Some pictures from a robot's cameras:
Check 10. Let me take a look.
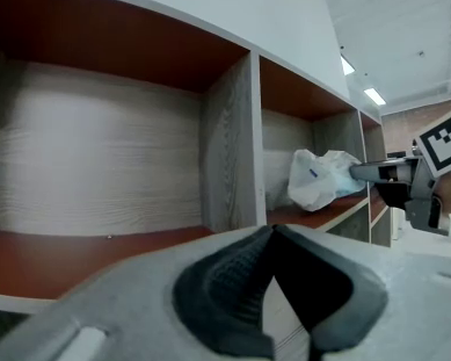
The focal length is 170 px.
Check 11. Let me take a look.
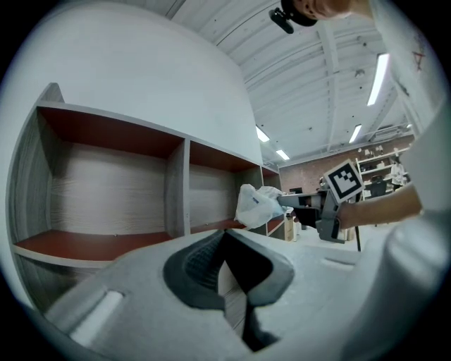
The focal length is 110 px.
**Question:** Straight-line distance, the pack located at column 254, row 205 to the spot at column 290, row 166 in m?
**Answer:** From the pack located at column 254, row 205 to the spot at column 290, row 166 it is 5.352m.

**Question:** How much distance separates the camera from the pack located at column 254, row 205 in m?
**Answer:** The pack located at column 254, row 205 has a depth from the camera of 0.198m.

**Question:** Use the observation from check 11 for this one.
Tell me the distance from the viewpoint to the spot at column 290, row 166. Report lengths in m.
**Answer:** Relative to the camera, the spot at column 290, row 166 sits at a depth of 4.569m.

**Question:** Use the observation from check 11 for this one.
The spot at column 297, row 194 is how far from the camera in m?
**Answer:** Seen from the camera, the spot at column 297, row 194 lies at a depth of 0.215m.

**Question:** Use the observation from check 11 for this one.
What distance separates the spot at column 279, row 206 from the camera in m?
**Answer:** The estimated depth of the spot at column 279, row 206 from the camera is 0.246m.

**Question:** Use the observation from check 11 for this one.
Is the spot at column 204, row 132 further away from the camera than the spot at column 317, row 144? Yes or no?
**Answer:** No.

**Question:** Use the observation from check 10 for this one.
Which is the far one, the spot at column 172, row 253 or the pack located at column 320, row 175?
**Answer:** Ranking the spot at column 172, row 253 and the pack located at column 320, row 175 by depth, the farther comes out as the pack located at column 320, row 175.

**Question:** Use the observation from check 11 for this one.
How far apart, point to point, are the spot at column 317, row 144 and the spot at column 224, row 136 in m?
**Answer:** From the spot at column 317, row 144 to the spot at column 224, row 136 it is 4.662m.

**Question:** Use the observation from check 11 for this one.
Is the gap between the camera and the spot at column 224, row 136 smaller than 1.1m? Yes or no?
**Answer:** Yes.

